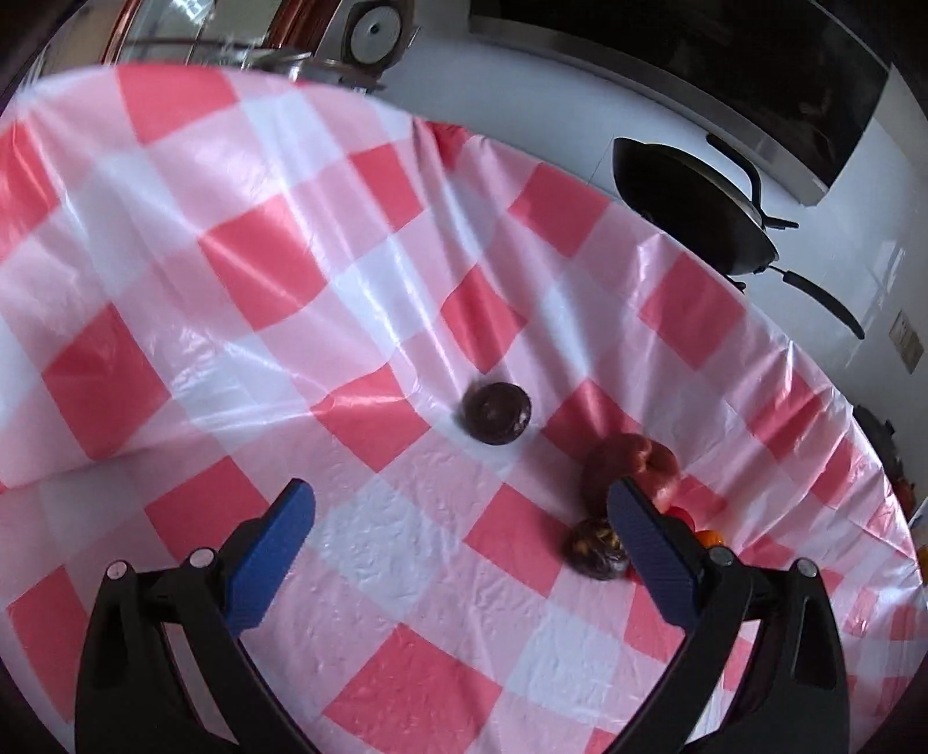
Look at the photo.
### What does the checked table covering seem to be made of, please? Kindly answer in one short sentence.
It seems to be made of thin, shiny plastic.

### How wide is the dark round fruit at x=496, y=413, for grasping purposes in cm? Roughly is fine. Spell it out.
Five centimetres

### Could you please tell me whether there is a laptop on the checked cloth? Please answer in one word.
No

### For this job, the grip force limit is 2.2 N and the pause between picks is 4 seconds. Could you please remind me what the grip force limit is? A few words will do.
2.2 N

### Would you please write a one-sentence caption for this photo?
A gripper reaches towards several small round items in a kitchen.

